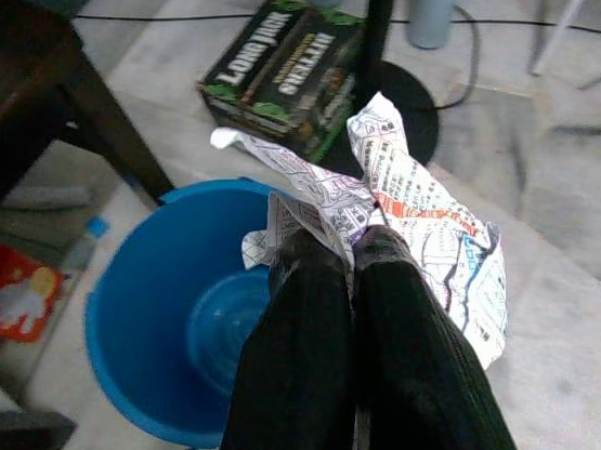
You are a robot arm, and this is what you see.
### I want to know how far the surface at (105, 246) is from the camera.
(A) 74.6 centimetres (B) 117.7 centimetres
(A)

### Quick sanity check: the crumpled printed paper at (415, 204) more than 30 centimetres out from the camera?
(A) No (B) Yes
(A)

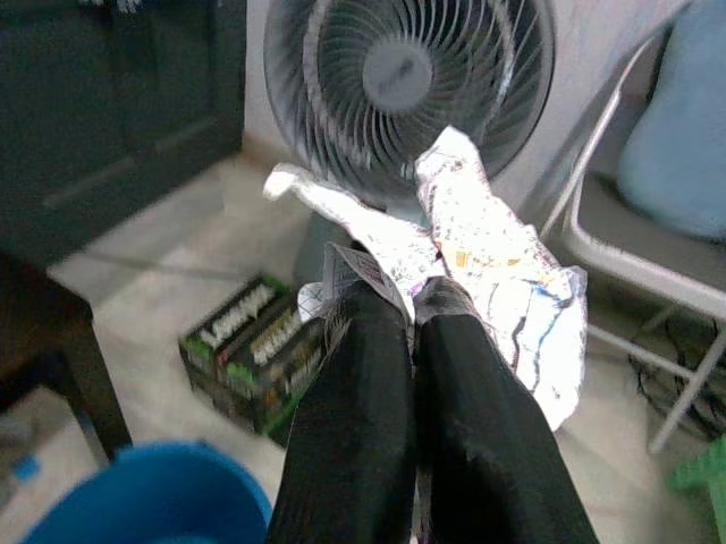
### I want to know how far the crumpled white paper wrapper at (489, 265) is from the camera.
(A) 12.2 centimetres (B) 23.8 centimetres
(A)

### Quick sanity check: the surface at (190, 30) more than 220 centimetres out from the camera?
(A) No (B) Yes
(A)

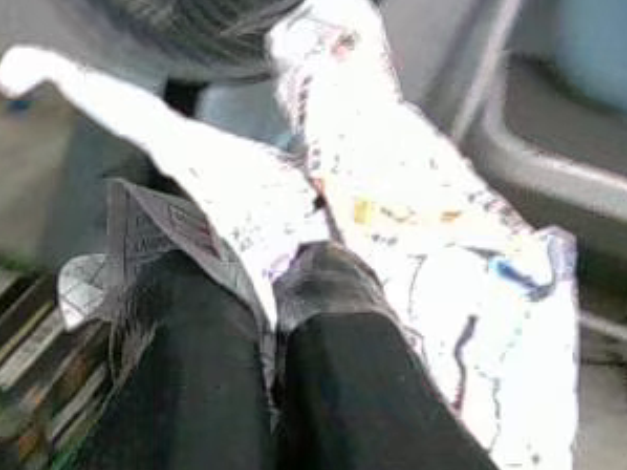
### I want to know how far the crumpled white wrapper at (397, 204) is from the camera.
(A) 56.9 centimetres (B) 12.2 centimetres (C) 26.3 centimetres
(B)

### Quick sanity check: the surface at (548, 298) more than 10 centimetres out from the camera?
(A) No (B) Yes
(B)

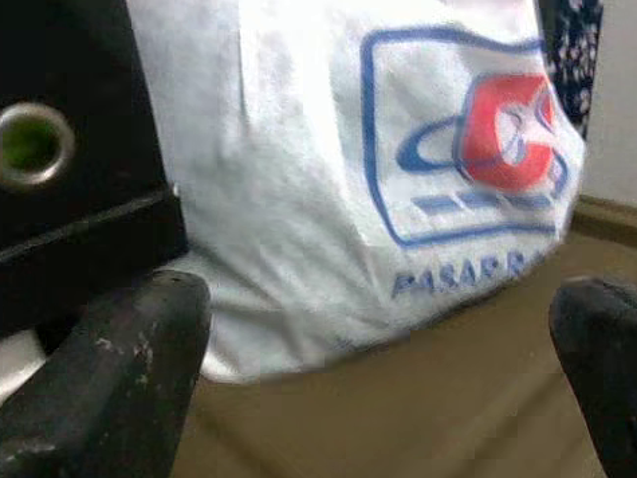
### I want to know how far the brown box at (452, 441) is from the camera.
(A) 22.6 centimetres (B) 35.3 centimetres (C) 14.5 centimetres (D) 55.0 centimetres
(A)

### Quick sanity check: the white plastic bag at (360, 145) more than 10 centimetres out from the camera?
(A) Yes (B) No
(A)

